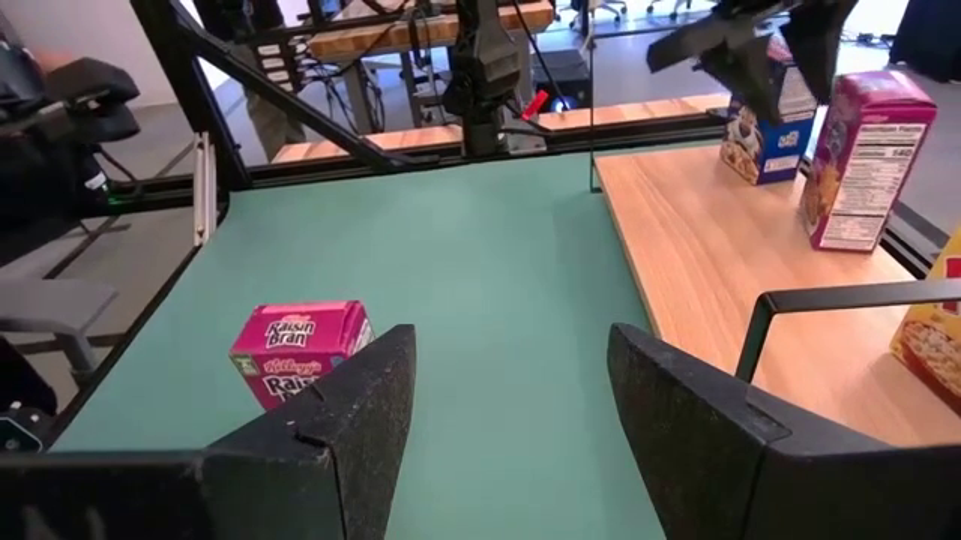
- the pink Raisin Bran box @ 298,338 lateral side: Left.
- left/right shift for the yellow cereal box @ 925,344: Right 25.1 centimetres.
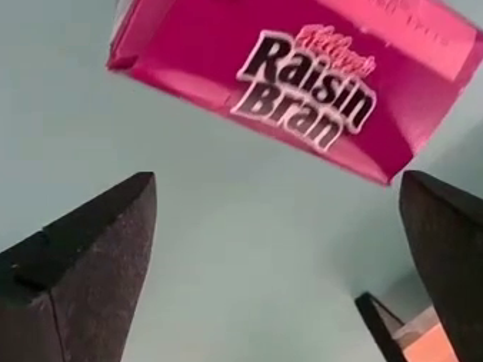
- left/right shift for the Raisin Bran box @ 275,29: Left 0.6 centimetres.
